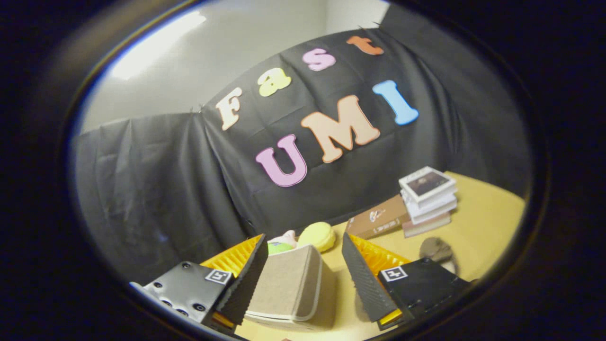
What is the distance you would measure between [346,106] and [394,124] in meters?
0.29

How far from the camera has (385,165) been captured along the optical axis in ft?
2.55

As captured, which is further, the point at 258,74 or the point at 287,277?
the point at 258,74

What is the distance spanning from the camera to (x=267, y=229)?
1037 millimetres

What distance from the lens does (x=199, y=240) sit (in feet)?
2.40

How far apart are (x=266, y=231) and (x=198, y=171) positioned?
2.321 ft

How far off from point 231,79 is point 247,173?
89.9cm

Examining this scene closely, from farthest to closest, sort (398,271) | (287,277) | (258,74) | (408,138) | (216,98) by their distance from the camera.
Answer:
(216,98) → (258,74) → (408,138) → (287,277) → (398,271)

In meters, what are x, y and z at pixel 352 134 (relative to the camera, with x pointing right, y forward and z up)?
(0.253, 0.798, 0.264)

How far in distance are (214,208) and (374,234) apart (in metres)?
0.95

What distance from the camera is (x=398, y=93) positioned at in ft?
2.18

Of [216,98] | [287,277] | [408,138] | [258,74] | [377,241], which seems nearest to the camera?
[287,277]

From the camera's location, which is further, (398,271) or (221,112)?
(221,112)

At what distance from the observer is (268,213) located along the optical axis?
1019mm

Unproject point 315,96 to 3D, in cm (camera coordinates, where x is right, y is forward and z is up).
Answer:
(5.5, 81.0, 54.5)

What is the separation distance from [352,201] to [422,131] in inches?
25.00

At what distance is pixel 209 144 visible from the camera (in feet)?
3.37

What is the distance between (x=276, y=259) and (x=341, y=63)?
1173mm

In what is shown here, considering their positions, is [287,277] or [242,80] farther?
[242,80]

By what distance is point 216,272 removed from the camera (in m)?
0.06

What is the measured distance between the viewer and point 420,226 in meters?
0.36

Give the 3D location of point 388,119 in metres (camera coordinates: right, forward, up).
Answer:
(0.457, 0.723, 0.368)

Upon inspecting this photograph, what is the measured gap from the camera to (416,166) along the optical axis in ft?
2.36
